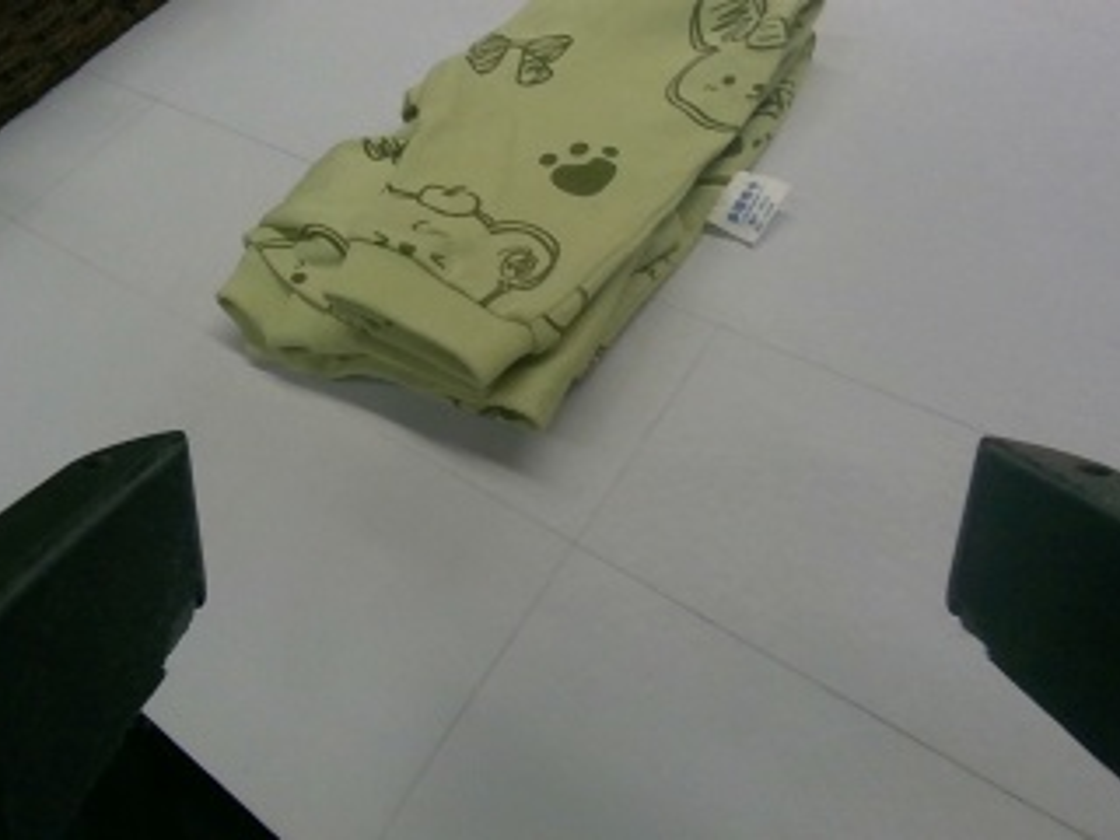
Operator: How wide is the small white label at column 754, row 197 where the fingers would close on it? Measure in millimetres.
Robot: 20 millimetres
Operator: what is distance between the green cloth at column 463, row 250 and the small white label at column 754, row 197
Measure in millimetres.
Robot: 110 millimetres
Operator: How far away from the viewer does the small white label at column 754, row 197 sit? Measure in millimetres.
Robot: 273 millimetres
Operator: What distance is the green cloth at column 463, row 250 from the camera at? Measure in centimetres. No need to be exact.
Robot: 24 centimetres
